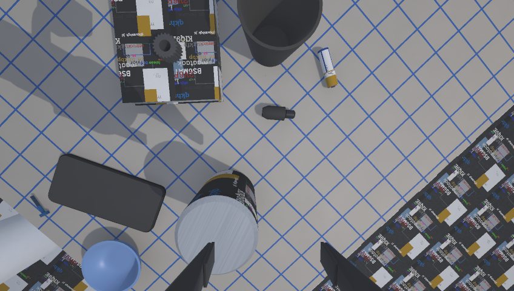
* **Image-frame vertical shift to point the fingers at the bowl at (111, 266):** Down
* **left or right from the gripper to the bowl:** Left
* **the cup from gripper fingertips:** 260 millimetres
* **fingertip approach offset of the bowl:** 153 millimetres
